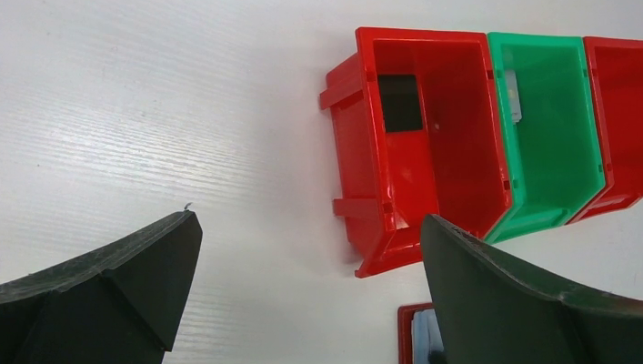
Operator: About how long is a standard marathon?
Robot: About 42.2 kilometres
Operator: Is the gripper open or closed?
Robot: The gripper is open, with a wide gap between its two fingers.
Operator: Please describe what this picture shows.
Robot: Two dark gripper fingers reach over a pale table with a row of red and green plastic bins on the right, and part of another dark red item near the bottom edge.
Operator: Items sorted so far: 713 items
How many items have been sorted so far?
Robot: 713 items
Operator: What depth does the camera see pixel column 418, row 117 at? Roughly is fine.
Robot: 370 millimeters
Operator: I want to know how far the holder at column 407, row 337 is from the camera. Roughly is fine.
Robot: 350 millimeters
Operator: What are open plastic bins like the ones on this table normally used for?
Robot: They are normally used for storing and sorting small items.
